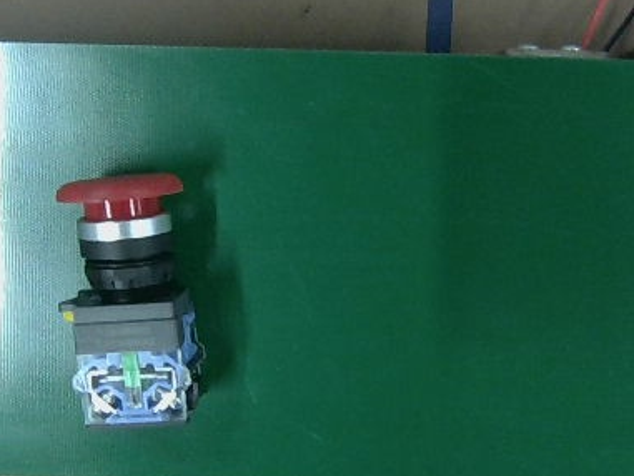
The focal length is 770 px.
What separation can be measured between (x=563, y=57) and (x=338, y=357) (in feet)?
0.407

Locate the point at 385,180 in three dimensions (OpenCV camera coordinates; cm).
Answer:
(2.3, -1.9, 25.7)

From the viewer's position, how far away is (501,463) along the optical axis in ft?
0.867

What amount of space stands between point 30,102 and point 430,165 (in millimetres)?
134

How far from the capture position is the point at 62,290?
26.5 cm

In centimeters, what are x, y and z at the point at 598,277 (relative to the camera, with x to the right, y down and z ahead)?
(9.5, 1.3, 25.8)

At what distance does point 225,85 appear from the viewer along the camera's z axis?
10.05 inches

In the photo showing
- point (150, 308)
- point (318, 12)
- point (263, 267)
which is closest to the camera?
point (150, 308)

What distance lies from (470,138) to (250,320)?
96mm

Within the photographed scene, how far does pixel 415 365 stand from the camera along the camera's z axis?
10.37 inches

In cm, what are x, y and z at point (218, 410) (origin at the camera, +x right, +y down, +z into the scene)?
(-3.4, 6.0, 26.7)

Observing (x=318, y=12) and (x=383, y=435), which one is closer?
(x=383, y=435)

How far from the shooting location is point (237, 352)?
10.44 inches

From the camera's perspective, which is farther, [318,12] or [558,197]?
[318,12]

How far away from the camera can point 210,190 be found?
260mm

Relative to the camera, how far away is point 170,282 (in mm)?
253

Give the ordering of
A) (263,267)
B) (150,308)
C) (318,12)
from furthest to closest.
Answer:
(318,12)
(263,267)
(150,308)

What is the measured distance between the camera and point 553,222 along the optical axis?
257 millimetres

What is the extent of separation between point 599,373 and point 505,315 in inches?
1.52

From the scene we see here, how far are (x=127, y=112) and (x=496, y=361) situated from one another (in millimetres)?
151

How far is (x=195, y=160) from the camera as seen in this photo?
259 mm
